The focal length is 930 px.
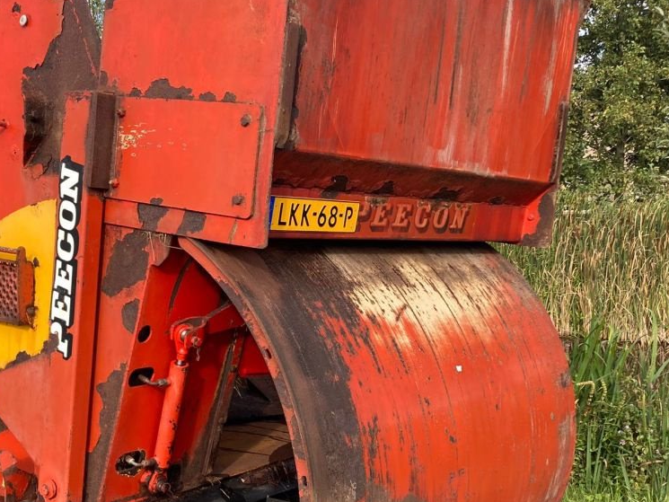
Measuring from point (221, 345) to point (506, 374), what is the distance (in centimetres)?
113

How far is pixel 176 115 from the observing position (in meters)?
2.92

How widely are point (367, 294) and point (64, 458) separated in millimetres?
1216

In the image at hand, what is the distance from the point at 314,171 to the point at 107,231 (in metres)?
0.74

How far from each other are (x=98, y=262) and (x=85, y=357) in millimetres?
337

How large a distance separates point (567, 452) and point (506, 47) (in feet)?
5.68

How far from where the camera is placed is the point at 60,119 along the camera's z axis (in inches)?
130

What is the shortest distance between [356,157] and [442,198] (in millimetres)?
824

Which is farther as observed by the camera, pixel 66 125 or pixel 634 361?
pixel 634 361

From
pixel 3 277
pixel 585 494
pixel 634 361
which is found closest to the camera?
pixel 3 277

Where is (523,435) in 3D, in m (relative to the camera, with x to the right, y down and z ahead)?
(0.74, 0.72, 3.69)

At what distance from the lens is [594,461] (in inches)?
231

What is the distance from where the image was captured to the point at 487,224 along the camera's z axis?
4.21 metres

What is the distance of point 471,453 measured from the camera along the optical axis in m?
3.34

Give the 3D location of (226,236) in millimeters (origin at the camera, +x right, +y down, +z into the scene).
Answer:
(-324, -43, 2793)

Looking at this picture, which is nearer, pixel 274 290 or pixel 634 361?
pixel 274 290

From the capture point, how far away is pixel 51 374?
3.26 meters

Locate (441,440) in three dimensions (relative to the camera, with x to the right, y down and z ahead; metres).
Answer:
(0.36, 0.65, 3.18)

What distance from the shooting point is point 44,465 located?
3292mm

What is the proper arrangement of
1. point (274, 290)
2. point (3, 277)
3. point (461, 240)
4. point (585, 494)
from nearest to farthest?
1. point (274, 290)
2. point (3, 277)
3. point (461, 240)
4. point (585, 494)

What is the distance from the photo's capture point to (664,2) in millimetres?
5683

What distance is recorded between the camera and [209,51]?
2.87 meters

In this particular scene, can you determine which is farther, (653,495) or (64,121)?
(653,495)
